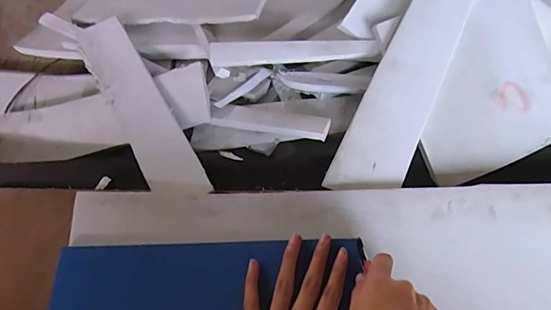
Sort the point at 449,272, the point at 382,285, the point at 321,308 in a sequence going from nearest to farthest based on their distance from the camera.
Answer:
the point at 382,285, the point at 321,308, the point at 449,272

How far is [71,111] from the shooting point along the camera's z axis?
52.5cm

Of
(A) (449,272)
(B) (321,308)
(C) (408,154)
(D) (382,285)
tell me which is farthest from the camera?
(C) (408,154)

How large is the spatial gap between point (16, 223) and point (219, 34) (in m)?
0.327

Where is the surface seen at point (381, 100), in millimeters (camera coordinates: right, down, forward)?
(115, -59, 452)

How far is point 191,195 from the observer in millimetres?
434

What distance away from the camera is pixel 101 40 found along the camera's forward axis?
1.740 feet

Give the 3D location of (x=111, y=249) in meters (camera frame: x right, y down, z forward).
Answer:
(-0.158, 0.092, 0.401)

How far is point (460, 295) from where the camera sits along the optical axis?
39.2cm

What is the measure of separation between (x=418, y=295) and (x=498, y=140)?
22.2 cm

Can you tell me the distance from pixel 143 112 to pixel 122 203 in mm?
118

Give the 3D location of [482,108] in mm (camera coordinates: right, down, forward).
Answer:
(228, -51, 458)

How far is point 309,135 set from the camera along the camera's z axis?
18.26 inches

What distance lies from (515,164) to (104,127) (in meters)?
0.469

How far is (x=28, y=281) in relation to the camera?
1.403 feet

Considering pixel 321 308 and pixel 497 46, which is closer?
pixel 321 308

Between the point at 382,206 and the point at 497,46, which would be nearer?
the point at 382,206

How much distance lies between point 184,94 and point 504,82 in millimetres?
369

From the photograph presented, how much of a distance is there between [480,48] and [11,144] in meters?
0.589

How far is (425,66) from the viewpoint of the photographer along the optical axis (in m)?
0.456

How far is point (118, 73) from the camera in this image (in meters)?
0.511

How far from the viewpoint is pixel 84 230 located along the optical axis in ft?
1.354

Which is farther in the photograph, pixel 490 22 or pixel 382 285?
pixel 490 22
